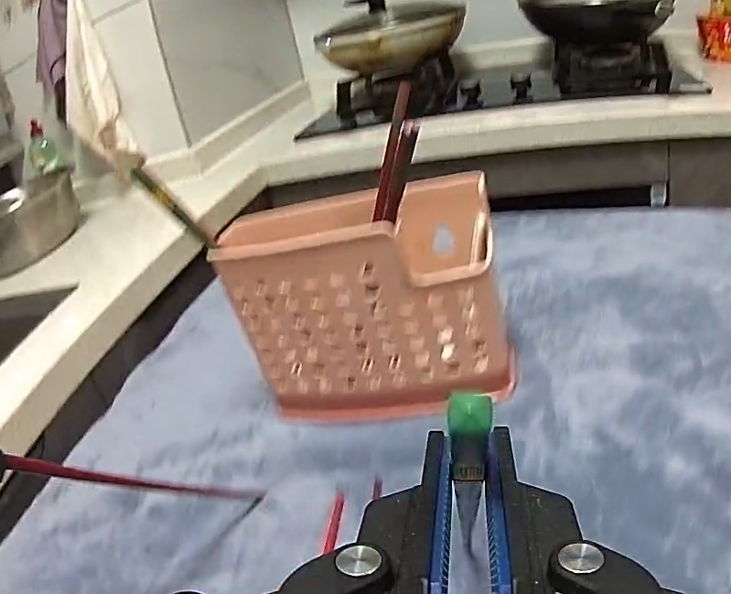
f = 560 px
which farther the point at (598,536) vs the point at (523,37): The point at (523,37).
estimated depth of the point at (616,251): 508 mm.
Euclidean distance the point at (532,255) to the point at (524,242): 38 mm.
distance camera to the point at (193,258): 785 mm.
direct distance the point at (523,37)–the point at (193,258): 979 mm.
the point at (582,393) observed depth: 358 mm.
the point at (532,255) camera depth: 545 mm.
